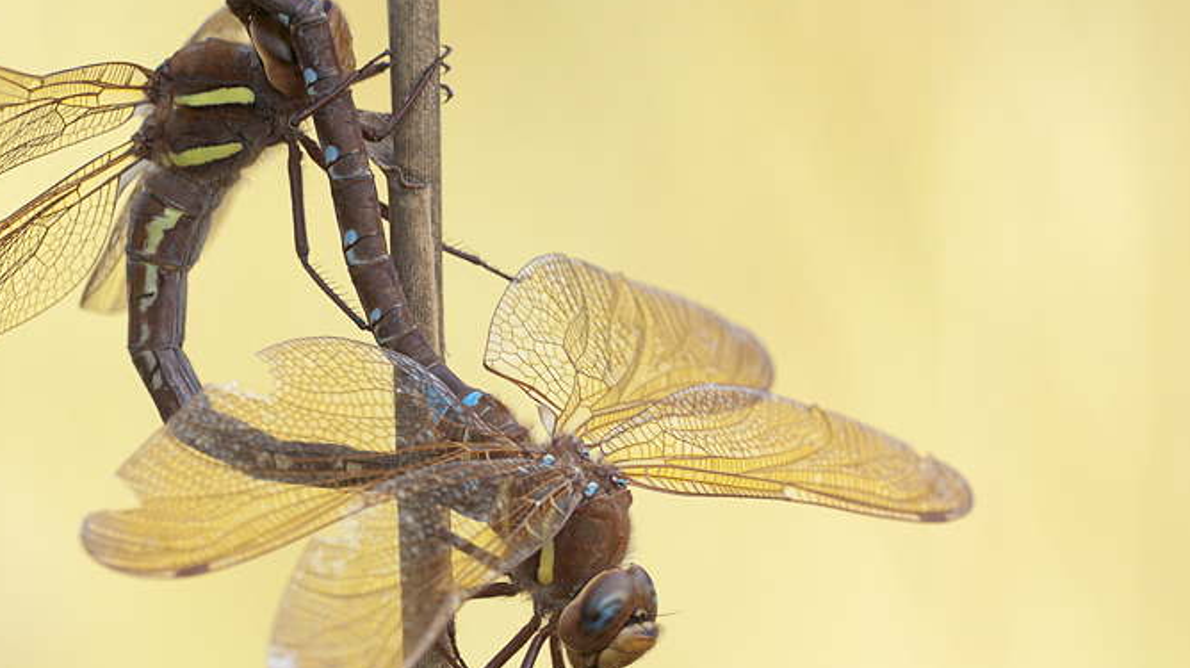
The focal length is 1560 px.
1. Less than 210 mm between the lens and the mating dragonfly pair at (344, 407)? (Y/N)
Y.
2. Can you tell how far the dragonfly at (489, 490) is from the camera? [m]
Approximately 0.137 m.
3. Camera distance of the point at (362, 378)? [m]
Approximately 0.140 m.
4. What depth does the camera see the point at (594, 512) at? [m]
Approximately 0.141 m.
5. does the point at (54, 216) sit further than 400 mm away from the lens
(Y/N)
N.
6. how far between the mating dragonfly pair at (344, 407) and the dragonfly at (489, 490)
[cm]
Approximately 1.5 cm.
